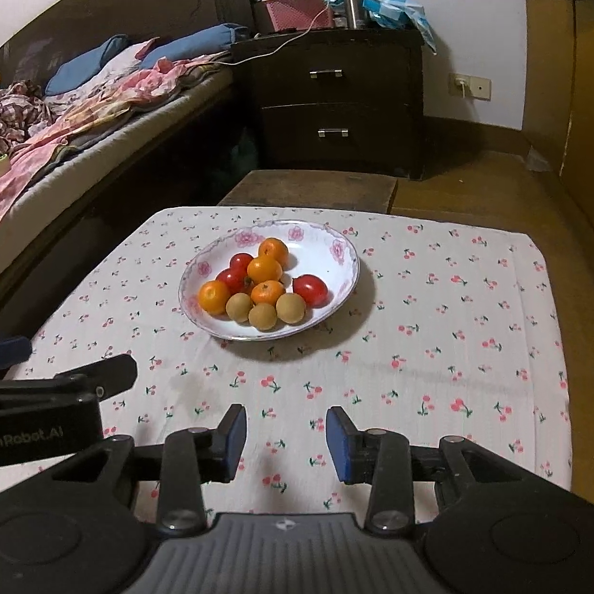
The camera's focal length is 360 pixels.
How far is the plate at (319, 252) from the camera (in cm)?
36.2
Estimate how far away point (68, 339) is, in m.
0.39
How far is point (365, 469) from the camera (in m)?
0.10
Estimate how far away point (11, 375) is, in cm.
36.3
